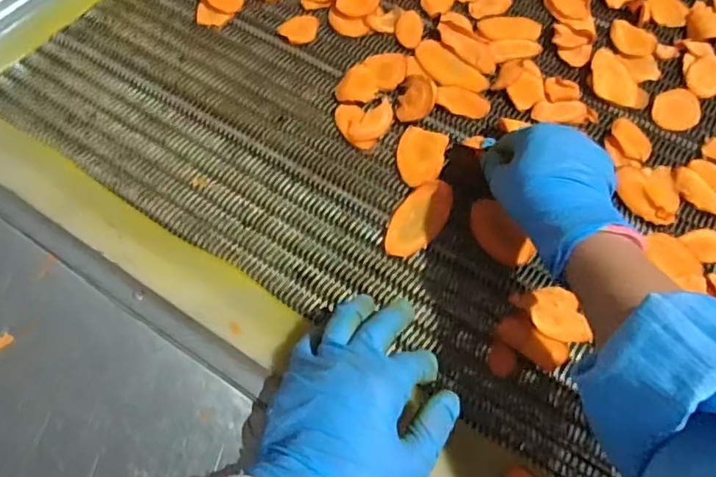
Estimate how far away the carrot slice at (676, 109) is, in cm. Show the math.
Edges: (651, 109), (702, 109)
Physical span ≈ 4.9 cm
Span in pixels = 702 - 651 = 51 px
Focal length ≈ 570 px
Depth = focal length × physical span / span in pixels = 570 × 4.9 / 51 = 54.8 cm
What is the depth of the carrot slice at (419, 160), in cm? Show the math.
Edges: (414, 126), (414, 187)
Physical span ≈ 5.4 cm
Span in pixels = 187 - 126 = 61 px
Depth = focal length × physical span / span in pixels = 570 × 5.4 / 61 = 50.5 cm
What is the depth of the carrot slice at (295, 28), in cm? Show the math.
Edges: (276, 29), (318, 29)
Physical span ≈ 4.3 cm
Span in pixels = 318 - 276 = 42 px
Depth = focal length × physical span / span in pixels = 570 × 4.3 / 42 = 58.4 cm
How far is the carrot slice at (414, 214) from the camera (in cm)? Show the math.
Edges: (448, 184), (387, 254)
Physical span ≈ 7.7 cm
Span in pixels = √((448 - 387)² + (254 - 184)²) = 93 px
Depth = focal length × physical span / span in pixels = 570 × 7.7 / 93 = 47.2 cm
